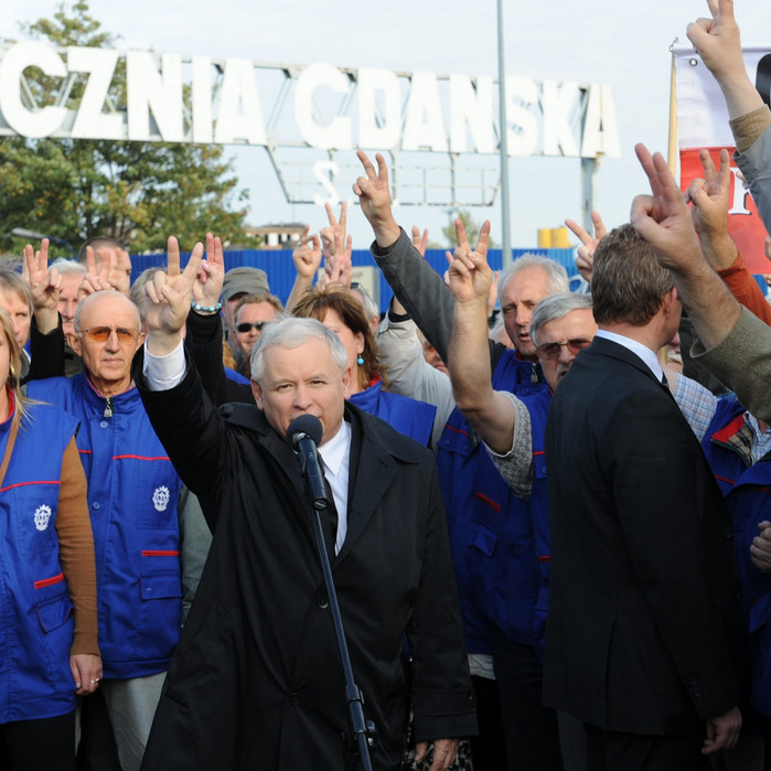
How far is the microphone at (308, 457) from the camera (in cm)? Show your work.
Edge pixels: (307, 414), (316, 511)
Real size across the line of sight ≈ 23.8 cm
Size in the image = √((316 − 307)² + (511 − 414)²) = 97 px
Focal length ≈ 1220 px
Distance = focal length × real size / size in the image = 1220 × 23.8 / 97 = 299.3 cm
